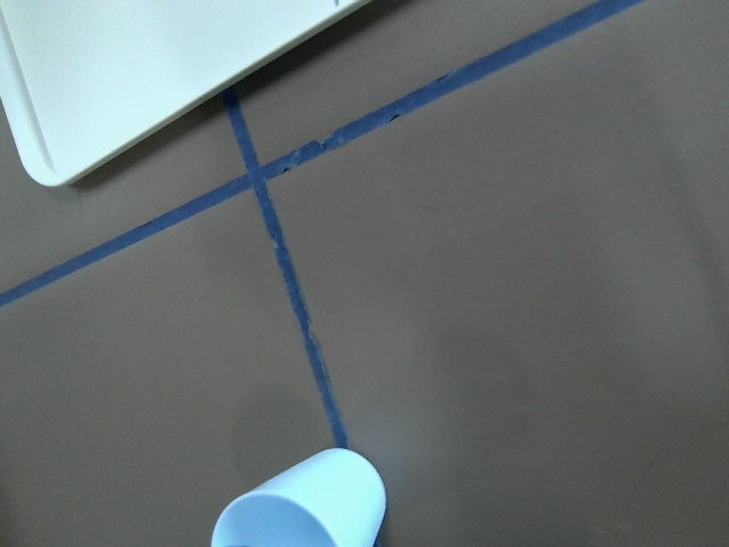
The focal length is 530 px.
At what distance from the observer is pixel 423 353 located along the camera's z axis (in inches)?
12.89

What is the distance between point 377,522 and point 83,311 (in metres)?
0.276

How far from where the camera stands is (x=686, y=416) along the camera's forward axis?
0.926 feet

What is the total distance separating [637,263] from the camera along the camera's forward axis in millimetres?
285

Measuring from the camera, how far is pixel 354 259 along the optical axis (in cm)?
33.8

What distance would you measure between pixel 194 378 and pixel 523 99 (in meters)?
0.290

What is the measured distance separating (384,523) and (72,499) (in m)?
0.270

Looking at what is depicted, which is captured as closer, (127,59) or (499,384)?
(499,384)

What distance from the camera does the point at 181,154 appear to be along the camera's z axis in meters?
0.374

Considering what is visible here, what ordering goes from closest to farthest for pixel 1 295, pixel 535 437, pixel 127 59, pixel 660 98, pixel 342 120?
pixel 660 98
pixel 535 437
pixel 342 120
pixel 127 59
pixel 1 295

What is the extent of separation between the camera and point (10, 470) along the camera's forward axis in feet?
1.485

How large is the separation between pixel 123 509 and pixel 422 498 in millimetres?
245

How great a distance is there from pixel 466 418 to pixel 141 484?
0.261m

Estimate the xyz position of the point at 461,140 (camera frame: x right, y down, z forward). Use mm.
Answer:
(57, -77, 311)

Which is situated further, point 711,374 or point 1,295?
point 1,295

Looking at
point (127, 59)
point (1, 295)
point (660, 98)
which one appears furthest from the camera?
point (1, 295)

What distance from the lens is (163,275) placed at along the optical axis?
387mm

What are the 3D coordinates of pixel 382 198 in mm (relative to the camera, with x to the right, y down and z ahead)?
(10, -46, 329)

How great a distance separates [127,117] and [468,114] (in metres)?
0.249

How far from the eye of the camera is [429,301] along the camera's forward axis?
0.324 m

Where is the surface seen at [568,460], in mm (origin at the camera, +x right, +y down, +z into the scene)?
(117, 109, 303)

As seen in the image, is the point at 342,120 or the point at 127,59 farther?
the point at 127,59

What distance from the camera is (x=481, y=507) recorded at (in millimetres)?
322
